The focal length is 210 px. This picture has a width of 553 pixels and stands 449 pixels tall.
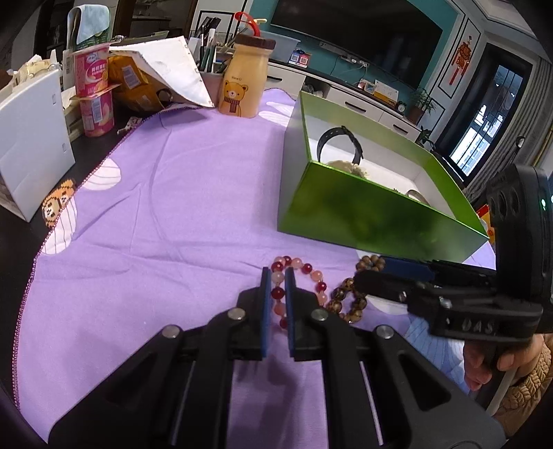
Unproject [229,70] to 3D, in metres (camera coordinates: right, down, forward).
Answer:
(-0.072, -0.228, 0.262)

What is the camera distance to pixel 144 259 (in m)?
0.127

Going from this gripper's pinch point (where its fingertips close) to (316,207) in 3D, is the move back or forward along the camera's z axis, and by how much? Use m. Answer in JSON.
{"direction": "forward", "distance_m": 0.026}

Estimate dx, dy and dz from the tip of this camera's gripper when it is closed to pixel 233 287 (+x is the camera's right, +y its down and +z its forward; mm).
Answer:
(-29, 12, 6)

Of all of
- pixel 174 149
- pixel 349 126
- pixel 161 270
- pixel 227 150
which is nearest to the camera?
pixel 161 270

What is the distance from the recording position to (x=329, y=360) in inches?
2.22

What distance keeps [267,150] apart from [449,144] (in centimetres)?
334.0

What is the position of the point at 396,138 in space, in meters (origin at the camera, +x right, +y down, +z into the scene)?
(0.203, -0.137, 0.300)

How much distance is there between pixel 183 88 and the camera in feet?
0.778

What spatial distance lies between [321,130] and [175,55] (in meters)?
0.282

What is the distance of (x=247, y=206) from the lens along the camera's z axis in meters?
0.190

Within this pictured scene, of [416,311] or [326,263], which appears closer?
[416,311]

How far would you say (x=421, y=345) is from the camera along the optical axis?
137 millimetres

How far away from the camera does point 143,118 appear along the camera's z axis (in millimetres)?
247

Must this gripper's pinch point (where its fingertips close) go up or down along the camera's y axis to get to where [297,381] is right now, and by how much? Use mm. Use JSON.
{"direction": "down", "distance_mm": 68}

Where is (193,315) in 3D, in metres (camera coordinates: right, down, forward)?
(-0.052, 0.061, 0.116)

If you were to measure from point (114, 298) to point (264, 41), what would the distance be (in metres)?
0.343

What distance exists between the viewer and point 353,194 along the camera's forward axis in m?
0.145

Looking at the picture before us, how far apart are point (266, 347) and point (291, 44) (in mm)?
1867

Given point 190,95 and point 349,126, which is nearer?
point 190,95

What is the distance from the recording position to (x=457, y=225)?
0.159m

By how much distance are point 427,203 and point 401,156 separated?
9.7cm

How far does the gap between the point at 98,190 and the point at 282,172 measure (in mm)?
197

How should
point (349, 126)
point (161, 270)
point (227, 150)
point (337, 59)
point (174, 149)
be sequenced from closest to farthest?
point (161, 270)
point (174, 149)
point (227, 150)
point (349, 126)
point (337, 59)

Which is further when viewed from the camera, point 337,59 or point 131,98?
point 337,59

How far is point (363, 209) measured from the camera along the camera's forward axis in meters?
0.155

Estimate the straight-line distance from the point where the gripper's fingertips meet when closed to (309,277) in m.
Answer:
0.041
